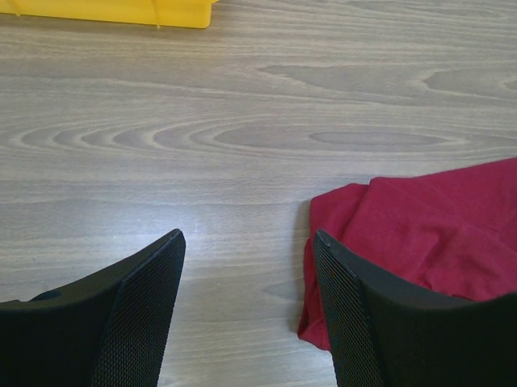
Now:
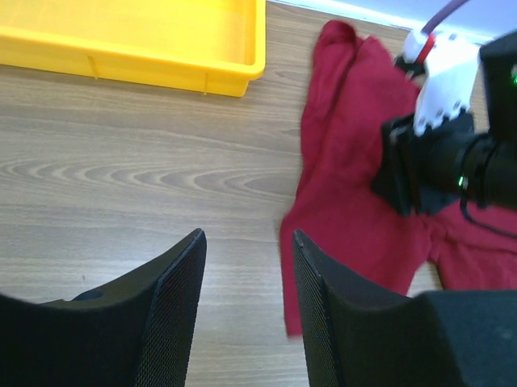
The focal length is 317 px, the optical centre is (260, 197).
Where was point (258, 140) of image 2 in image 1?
[229, 82]
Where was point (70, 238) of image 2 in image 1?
[13, 216]
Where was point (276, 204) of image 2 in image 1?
[253, 159]
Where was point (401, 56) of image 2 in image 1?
moved
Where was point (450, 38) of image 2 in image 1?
out of view
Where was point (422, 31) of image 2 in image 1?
out of view
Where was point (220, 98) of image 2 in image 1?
[179, 32]
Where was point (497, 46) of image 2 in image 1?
moved
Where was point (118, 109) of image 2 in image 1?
[54, 55]
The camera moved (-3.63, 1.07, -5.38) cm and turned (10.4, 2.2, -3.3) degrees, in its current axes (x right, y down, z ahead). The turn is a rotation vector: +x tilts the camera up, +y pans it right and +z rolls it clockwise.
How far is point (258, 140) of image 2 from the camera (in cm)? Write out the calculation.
In image 1: (229, 82)
Lens distortion: small
Without the rotation = (229, 82) rotated by (-10.4, -2.2, 3.3) degrees = (223, 142)
Disparity in x = 223 - 258 = -35 px
Pixels from centre = 223 - 260 = -37 px
Depth = (focal length * move right - pixels from centre * move ahead) / disparity = (317 * (-3.63) - (-37) * (-5.38)) / (-35) = (-1150.71 - 199.06) / (-35) = -1349.77 / (-35) = 38.6 cm
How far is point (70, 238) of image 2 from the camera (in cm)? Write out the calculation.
In image 1: (13, 216)
Lens distortion: small
Without the rotation = (13, 216) rotated by (-10.4, -2.2, 3.3) degrees = (-16, 261)
Disparity in x = -16 - 70 = -86 px
Pixels from centre = -16 - 260 = -276 px
Depth = (focal length * move right - pixels from centre * move ahead) / disparity = (317 * (-3.63) - (-276) * (-5.38)) / (-86) = (-1150.71 - 1484.88) / (-86) = -2635.59 / (-86) = 30.6 cm
